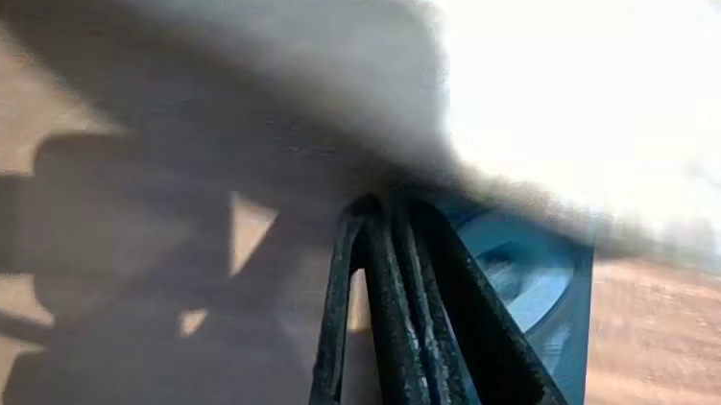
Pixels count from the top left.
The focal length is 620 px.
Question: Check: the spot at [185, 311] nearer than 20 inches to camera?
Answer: yes

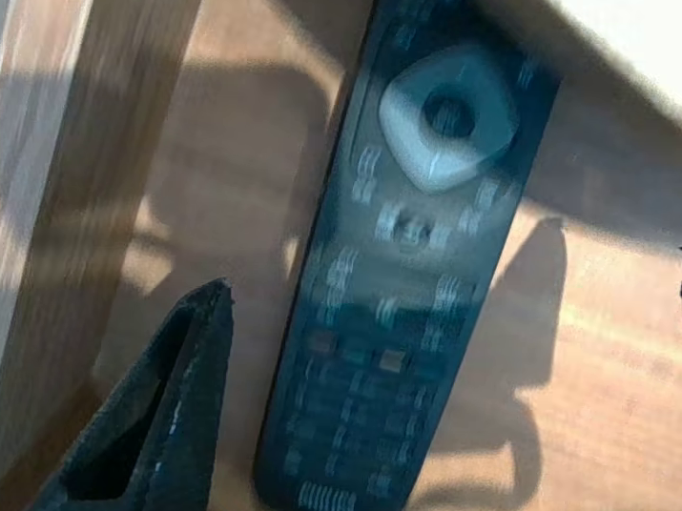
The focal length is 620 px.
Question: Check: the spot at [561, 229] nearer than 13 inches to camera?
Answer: yes

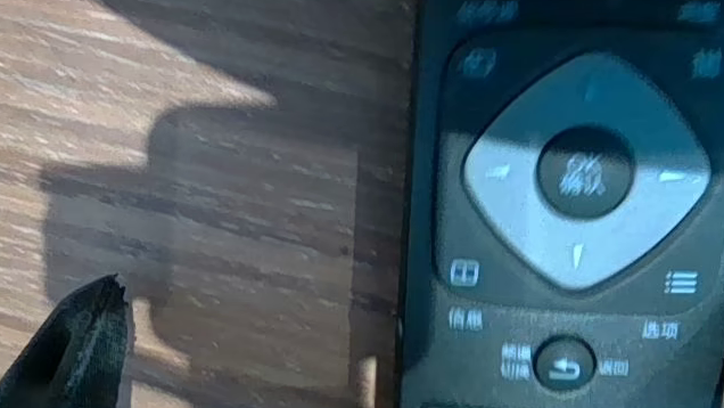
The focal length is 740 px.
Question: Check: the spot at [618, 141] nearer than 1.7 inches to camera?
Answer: no

